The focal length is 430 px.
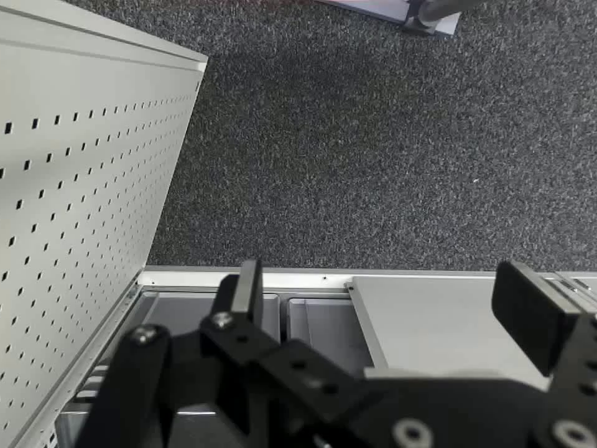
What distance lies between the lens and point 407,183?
124.4 centimetres

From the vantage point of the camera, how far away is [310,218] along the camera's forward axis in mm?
1261

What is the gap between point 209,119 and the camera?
3.786 feet

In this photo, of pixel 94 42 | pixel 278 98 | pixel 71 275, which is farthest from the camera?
pixel 278 98

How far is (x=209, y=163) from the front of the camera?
1192 mm

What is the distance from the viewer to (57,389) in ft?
2.447

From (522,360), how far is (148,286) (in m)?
0.981

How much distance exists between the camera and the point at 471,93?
117.3 centimetres

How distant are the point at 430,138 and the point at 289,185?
41.8 cm

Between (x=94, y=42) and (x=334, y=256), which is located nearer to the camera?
(x=94, y=42)

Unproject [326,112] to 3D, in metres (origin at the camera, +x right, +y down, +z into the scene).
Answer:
(0.075, -0.306, 1.166)

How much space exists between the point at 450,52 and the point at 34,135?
41.91 inches

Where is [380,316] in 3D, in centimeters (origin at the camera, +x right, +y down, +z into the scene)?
(20.5, 23.2, 107.1)

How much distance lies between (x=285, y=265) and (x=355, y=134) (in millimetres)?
442

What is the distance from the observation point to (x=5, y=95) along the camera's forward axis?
0.311 metres

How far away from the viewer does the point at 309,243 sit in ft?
4.215

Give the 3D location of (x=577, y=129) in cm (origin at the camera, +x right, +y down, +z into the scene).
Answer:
(79.3, -26.8, 122.3)

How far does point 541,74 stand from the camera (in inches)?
45.97

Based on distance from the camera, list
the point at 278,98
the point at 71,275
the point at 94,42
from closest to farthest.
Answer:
the point at 94,42 < the point at 71,275 < the point at 278,98

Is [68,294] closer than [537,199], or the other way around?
[68,294]

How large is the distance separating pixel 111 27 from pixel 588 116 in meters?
1.277

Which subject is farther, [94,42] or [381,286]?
[381,286]

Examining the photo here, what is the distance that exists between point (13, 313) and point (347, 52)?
966 millimetres
